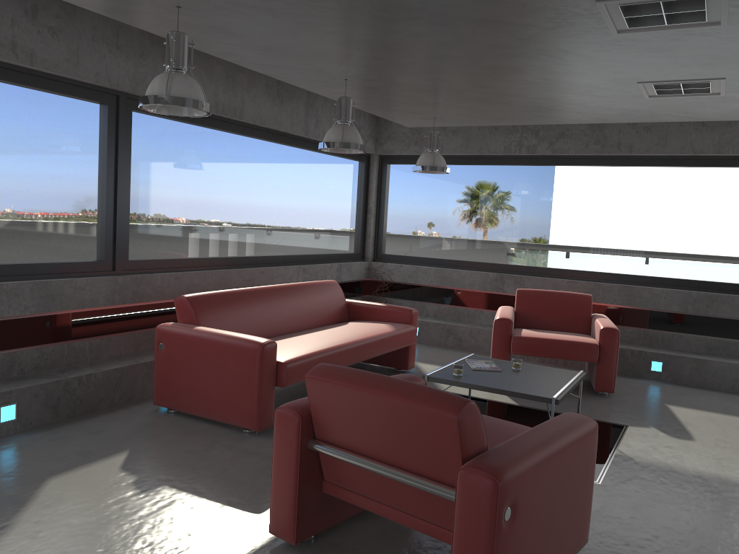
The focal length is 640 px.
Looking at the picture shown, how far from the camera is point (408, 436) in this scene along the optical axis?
100 inches

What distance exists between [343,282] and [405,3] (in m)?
5.40

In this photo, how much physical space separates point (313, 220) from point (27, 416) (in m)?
4.29

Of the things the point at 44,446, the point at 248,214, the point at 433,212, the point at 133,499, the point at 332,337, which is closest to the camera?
the point at 133,499

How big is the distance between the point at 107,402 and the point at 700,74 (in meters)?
4.84

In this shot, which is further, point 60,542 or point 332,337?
point 332,337

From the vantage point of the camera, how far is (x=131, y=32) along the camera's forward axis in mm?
5125

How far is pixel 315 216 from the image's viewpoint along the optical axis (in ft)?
26.1

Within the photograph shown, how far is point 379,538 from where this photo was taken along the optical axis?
3109 mm

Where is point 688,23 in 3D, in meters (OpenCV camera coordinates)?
(1.65, -1.31, 3.31)

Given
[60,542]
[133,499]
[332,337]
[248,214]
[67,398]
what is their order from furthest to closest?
[248,214] → [332,337] → [67,398] → [133,499] → [60,542]

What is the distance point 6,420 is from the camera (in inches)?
164

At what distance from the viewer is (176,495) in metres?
3.45

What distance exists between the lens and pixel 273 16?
3575mm

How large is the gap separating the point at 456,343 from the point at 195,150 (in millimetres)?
3917

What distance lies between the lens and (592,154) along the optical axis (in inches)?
296

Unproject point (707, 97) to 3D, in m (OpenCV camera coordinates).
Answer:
(2.63, -1.40, 4.99)

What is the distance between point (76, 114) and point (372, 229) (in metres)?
4.69

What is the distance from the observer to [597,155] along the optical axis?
7561mm

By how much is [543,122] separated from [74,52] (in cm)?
438

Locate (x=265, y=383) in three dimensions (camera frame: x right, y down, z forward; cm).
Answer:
(-72, 73, 441)

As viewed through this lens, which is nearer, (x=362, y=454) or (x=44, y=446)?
(x=362, y=454)

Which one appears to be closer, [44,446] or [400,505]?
[400,505]
